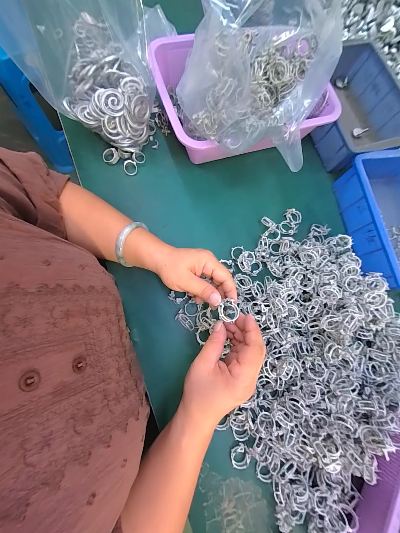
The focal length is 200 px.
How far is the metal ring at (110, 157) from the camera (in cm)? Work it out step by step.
Edges: (102, 157), (120, 157)
Physical size ≈ 3.2 cm
Size in pixels = 120 − 102 = 18 px
Distance from the camera = focal length × physical size ÷ size in pixels = 200 × 3.2 ÷ 18 = 35.6 cm
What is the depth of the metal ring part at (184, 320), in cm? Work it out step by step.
Edges: (177, 313), (194, 328)
Physical size ≈ 3.6 cm
Size in pixels = √((194 − 177)² + (328 − 313)²) = 23 px
Distance from the camera = focal length × physical size ÷ size in pixels = 200 × 3.6 ÷ 23 = 31.3 cm
